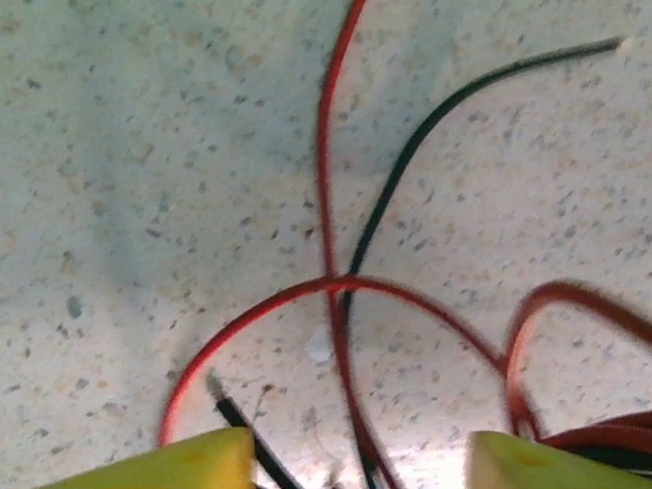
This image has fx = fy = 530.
How far back from the lens is the surface at (307, 190)?
[a] 0.08 m
[b] 0.14 m
[c] 0.05 m
[b]
How far back from the lens is the surface at (365, 427)?
[a] 0.32 m
[b] 0.15 m
[b]
How far back from the lens is the surface at (371, 198)?
[a] 0.07 m
[b] 0.14 m
[b]
How far back from the lens is the surface at (288, 363)?
[a] 0.09 m
[b] 0.14 m
[c] 0.06 m
[b]
How far back from the lens is the surface at (469, 210)?
[a] 0.32 m
[b] 0.15 m
[b]
How far back from the lens is the surface at (512, 163)?
[a] 0.08 m
[b] 0.15 m
[b]
